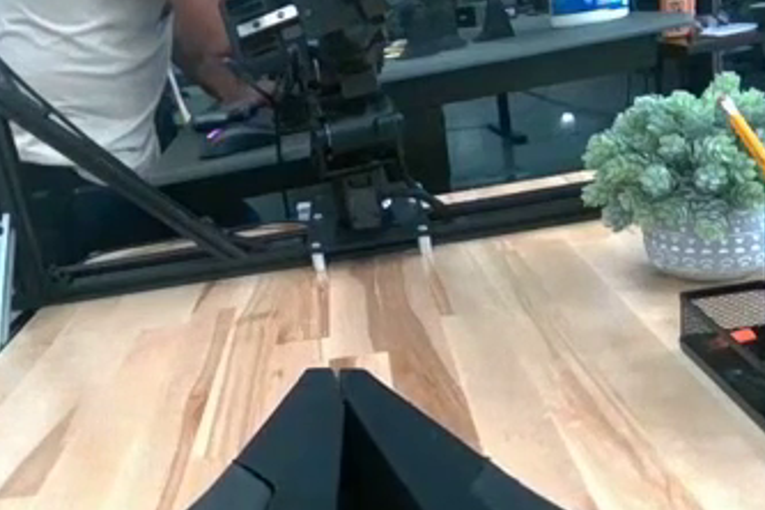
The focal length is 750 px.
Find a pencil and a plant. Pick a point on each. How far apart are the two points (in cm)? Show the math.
Pencil: at (750, 138), depth ≈ 46.3 cm
Plant: at (678, 175), depth ≈ 50.3 cm
Offset in the image plane ≈ 3.0 cm
Depth offset = 50.3 - 46.3 = 4.0 cm
Total distance = sqrt(offset in the image plane^2 + depth offset^2) = sqrt(3.0^2 + 4.0^2) = 5.0 cm
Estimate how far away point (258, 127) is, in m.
1.203
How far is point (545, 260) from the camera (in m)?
0.645
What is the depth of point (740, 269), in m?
0.517
